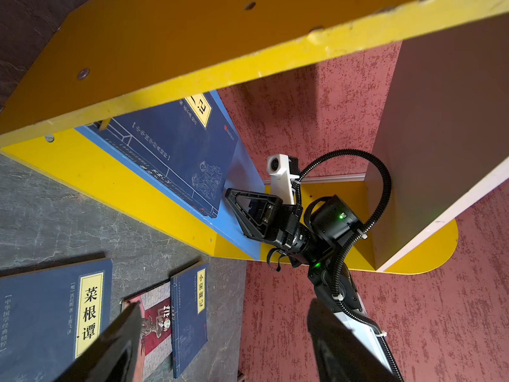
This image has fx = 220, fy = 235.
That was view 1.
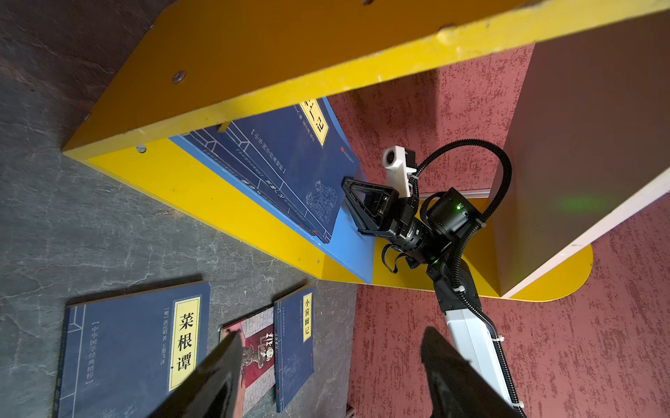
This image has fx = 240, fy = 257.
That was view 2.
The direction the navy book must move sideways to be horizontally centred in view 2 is right.
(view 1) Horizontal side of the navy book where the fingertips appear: right
